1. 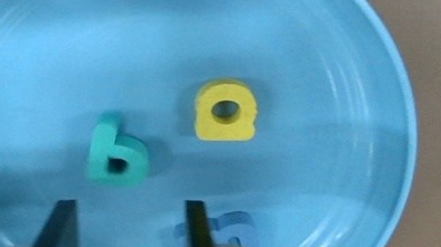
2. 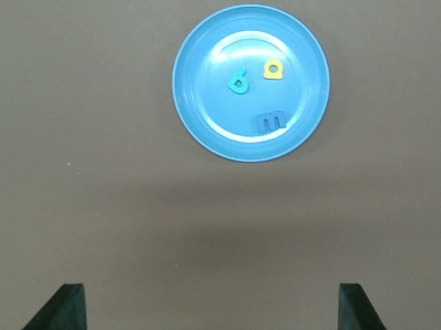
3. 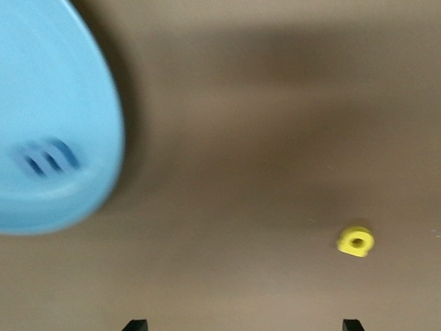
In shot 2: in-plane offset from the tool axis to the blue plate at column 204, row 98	Left: 1.5 in; up: 2.7 in
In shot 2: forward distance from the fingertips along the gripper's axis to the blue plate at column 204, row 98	16.0 in
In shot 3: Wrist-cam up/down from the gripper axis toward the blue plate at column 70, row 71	Up
